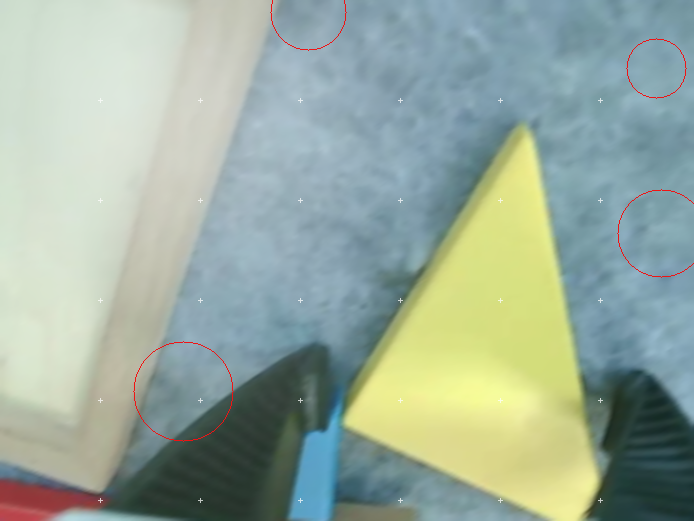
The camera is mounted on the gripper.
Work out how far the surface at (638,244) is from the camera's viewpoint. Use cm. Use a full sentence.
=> Looking through the camera, the surface at (638,244) is about 10 centimetres away.
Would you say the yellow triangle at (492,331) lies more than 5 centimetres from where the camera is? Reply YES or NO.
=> YES
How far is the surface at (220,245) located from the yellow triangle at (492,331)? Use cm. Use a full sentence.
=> The real-world distance between the surface at (220,245) and the yellow triangle at (492,331) is approximately 6 centimetres.
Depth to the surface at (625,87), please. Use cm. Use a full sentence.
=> The range from the camera to the surface at (625,87) is 9 centimetres.
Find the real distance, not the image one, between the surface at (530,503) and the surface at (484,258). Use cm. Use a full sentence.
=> A straight line from the surface at (530,503) to the surface at (484,258) would be 6 centimetres long.
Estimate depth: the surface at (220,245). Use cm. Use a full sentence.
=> From the lens, the surface at (220,245) is about 10 centimetres away.
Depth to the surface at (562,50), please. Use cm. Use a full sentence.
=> In camera coordinates, the surface at (562,50) has a depth of 9 centimetres.
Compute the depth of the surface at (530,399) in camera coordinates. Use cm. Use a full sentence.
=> Along the camera's viewing axis, the surface at (530,399) is 11 centimetres out.
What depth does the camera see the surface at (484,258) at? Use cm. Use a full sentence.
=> From the lens, the surface at (484,258) is about 10 centimetres away.
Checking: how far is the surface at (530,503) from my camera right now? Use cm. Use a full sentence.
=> Measured from the camera, the surface at (530,503) is 12 centimetres away.
